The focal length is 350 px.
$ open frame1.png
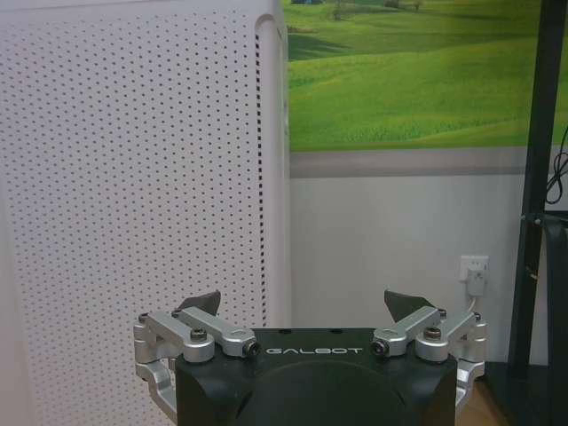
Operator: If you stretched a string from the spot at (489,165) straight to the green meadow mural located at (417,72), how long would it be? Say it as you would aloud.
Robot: Three hundred sixty-three millimetres.
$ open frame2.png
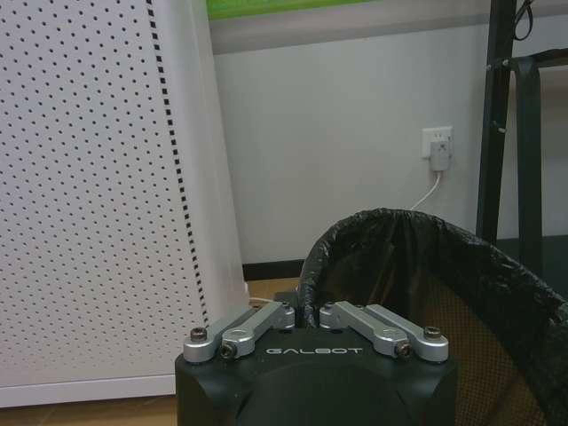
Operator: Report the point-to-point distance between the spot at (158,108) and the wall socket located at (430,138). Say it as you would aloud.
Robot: Seven hundred ninety-six millimetres.
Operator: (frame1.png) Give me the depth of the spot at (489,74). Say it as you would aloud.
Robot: One thousand twenty-five millimetres.
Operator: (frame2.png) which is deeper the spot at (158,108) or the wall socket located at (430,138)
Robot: The wall socket located at (430,138).
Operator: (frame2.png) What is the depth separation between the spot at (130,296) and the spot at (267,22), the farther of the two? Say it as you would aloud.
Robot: Three hundred sixty-four millimetres.
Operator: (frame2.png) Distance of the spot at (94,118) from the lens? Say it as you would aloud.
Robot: Four hundred eighty-five millimetres.
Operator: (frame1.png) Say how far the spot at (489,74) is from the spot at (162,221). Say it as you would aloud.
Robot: One thousand fourteen millimetres.
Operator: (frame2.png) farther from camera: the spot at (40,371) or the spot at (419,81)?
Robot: The spot at (419,81).
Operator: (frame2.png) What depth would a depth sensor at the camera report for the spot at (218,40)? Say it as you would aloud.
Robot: Nine hundred forty-five millimetres.
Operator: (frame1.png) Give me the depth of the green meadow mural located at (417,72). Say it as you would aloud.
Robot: One thousand fifty millimetres.
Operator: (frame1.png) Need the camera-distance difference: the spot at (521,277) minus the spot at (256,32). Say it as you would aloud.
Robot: Four hundred seven millimetres.
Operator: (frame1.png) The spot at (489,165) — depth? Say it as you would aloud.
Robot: One thousand sixty-eight millimetres.
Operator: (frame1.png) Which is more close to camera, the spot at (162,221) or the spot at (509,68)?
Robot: The spot at (162,221).
